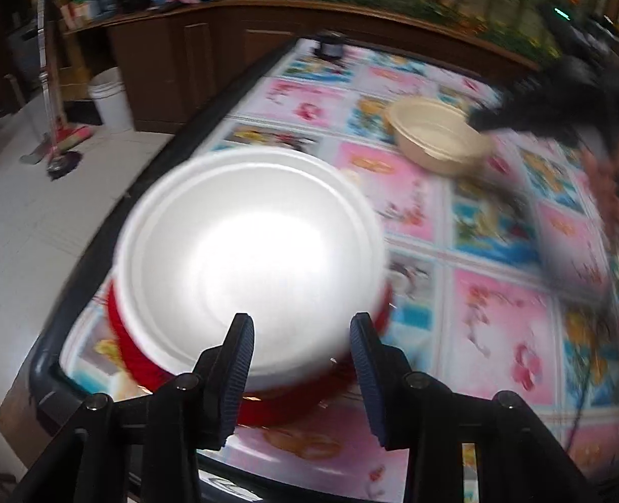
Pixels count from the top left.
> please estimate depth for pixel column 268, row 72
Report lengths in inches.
About 19.7in
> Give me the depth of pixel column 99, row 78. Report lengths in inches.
About 54.9in
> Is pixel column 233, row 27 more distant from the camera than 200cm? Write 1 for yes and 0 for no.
0
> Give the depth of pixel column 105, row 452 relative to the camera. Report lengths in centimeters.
About 5.0cm
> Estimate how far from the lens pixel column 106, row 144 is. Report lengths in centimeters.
About 153.8cm
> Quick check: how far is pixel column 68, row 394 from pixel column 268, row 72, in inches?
About 22.4in
